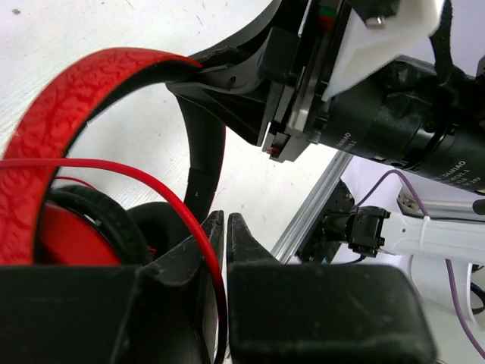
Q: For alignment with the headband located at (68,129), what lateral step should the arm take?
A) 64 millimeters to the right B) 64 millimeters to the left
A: B
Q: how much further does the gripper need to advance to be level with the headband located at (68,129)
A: 12 millimeters.
